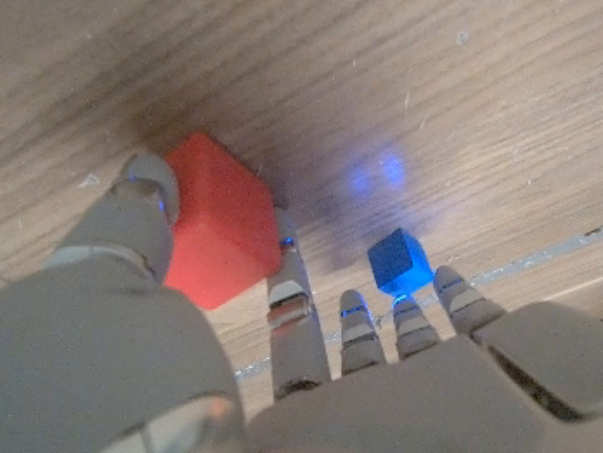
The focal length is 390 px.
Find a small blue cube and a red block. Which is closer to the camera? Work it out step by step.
Small blue cube: pixel (399, 264), depth ≈ 20.9 cm
Red block: pixel (219, 216), depth ≈ 12.5 cm
Compare the depths: 12.5 < 20.9
Closer: red block
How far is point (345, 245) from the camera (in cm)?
21.7
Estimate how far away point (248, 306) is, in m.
0.244
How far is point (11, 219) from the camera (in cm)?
15.1
